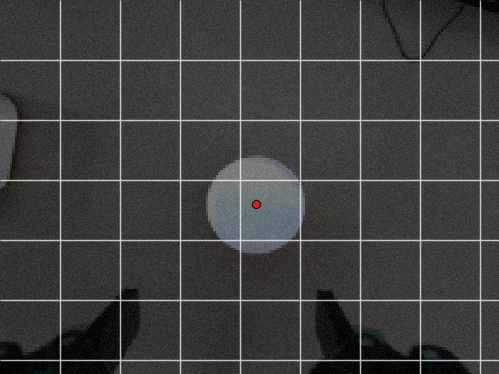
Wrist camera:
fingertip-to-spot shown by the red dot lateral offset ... 2.5 cm right
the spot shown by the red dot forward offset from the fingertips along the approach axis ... 41.3 cm
